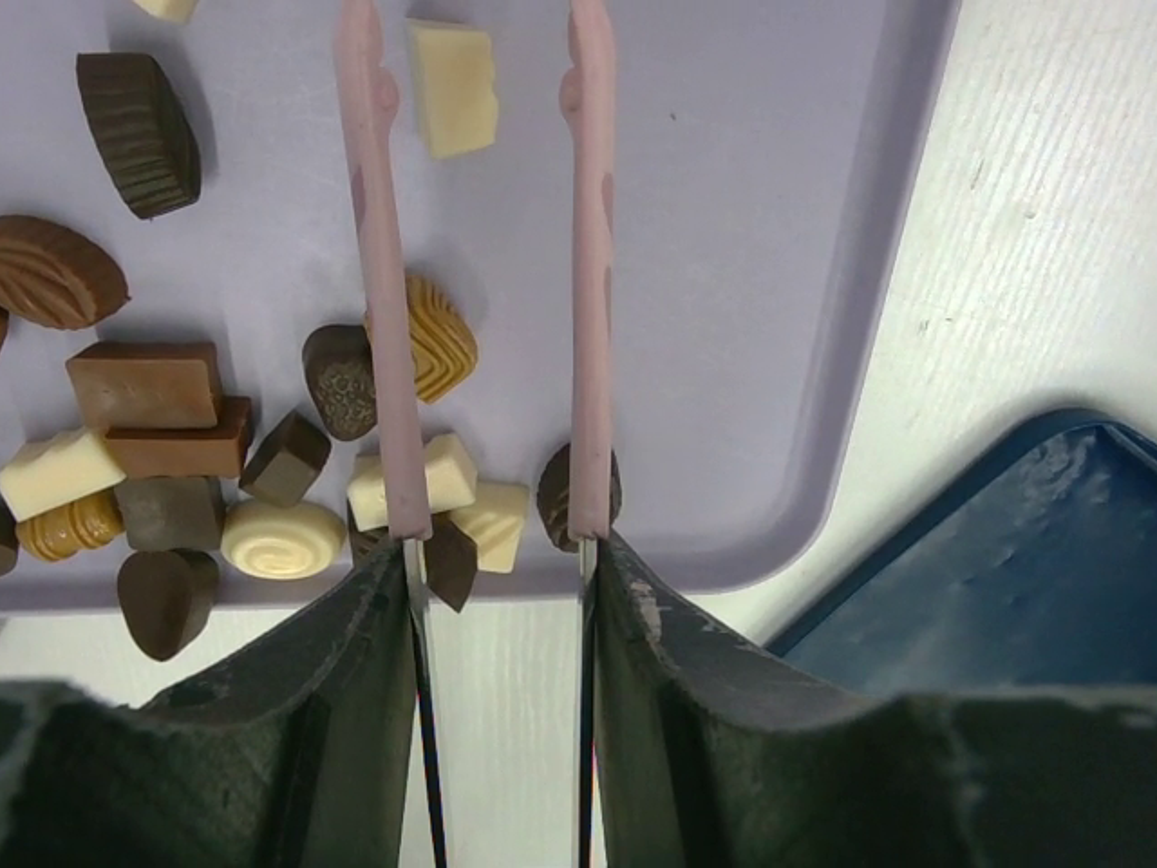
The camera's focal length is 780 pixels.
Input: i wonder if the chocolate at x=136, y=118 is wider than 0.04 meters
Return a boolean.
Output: False
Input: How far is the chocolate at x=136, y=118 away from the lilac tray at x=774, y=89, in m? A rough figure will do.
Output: 0.15
